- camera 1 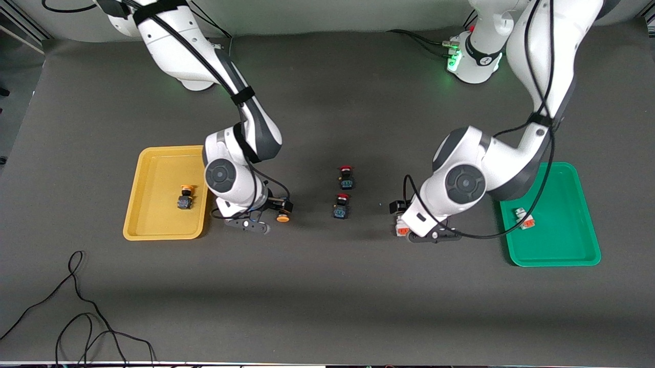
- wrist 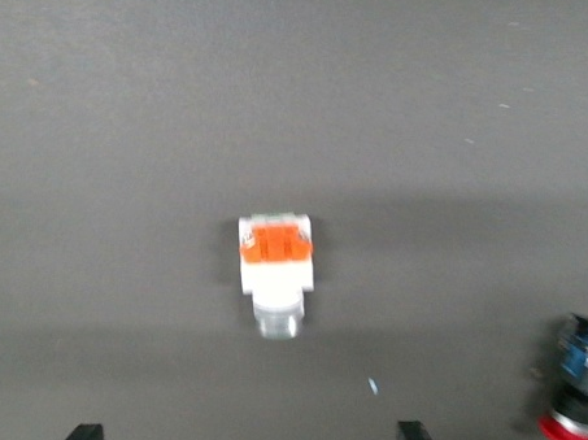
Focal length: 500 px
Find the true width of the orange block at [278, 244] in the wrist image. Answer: Looks like 1.8cm.
